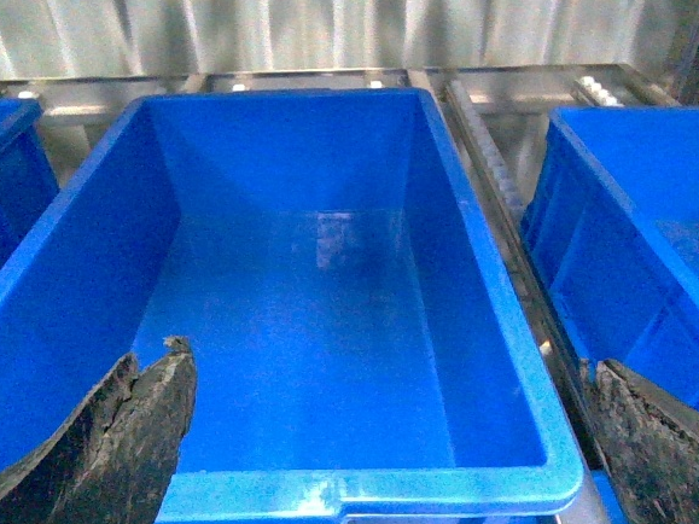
whether the surface at (x=52, y=216) is farther from the viewer than the box @ (x=362, y=493)
Answer: yes
Estimate the true distance between the box @ (x=362, y=493) and the surface at (x=316, y=295). A rough figure will do.
Answer: 37 cm
Could you check which is nearer to the camera, the surface at (x=168, y=446) or the surface at (x=316, y=295)?
Answer: the surface at (x=168, y=446)
how far the surface at (x=409, y=384) from the surface at (x=24, y=505)
A rough figure will do.
Answer: 43 cm
The surface at (x=297, y=220) — depth? A rough figure will do.
Answer: 69 cm
